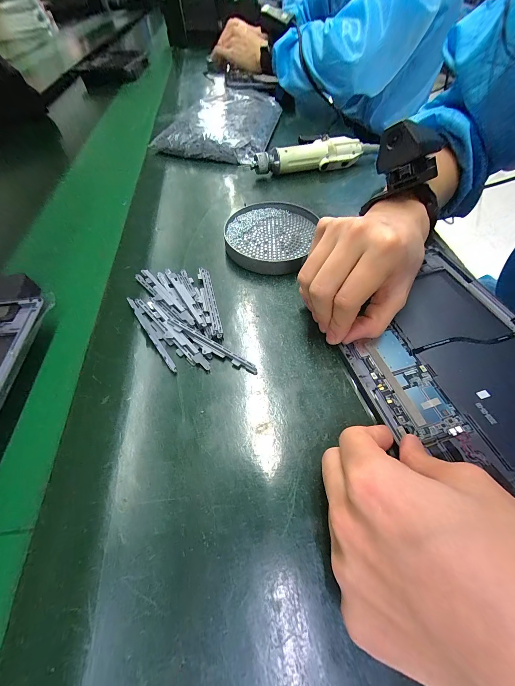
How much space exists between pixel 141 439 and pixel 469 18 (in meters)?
0.479

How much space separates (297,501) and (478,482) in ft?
0.316

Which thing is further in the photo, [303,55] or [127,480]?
[303,55]

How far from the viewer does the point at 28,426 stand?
201mm

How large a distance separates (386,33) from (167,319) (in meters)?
0.615

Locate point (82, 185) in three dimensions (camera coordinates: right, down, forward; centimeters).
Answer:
(-45.1, -40.6, 67.4)

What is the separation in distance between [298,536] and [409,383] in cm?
13.7

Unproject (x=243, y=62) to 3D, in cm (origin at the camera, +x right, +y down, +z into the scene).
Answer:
(-3.1, -63.9, 59.5)

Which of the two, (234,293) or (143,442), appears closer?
(143,442)

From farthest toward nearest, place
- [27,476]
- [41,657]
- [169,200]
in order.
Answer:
[169,200], [27,476], [41,657]

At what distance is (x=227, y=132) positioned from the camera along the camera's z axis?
0.430m

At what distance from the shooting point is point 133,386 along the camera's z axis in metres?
0.210

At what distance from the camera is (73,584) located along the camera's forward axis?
143 mm

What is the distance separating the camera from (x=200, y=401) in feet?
0.680

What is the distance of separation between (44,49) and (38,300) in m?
1.549

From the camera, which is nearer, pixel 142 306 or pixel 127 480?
pixel 127 480

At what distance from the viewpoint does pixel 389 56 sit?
47.4 cm

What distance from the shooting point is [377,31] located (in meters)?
0.432

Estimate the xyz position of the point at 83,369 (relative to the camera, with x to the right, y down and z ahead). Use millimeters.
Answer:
(-145, 22, 218)

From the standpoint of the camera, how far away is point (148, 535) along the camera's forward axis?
0.157 metres

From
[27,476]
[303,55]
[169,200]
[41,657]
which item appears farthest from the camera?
[303,55]

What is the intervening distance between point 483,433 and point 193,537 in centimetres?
20.7

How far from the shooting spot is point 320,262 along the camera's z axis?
0.200 m
